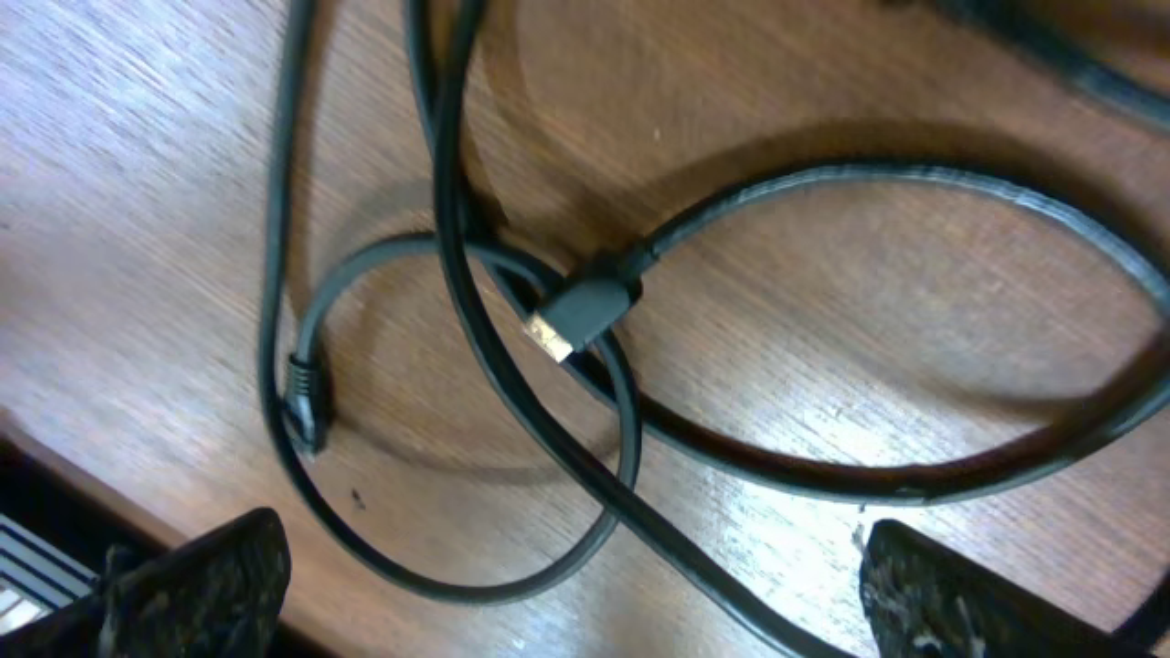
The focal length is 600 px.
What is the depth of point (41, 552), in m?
0.267
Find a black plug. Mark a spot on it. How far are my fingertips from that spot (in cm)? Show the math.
Where the fingertips would meet: at (578, 546), depth: about 9.5 cm
Black plug: at (598, 293), depth: about 13.4 cm
Ahead = object depth - fingertip depth = 13.4 - 9.5 = 3.9 cm
Right of the fingertips: about 0.4 cm
Down from the fingertips: about -4.3 cm
Straight-line distance = sqrt(ahead^2 + right^2 + down^2) = sqrt(3.9^2 + 0.4^2 + (-4.3)^2) = 5.8 cm
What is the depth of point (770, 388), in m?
0.149
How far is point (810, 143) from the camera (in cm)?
12.3
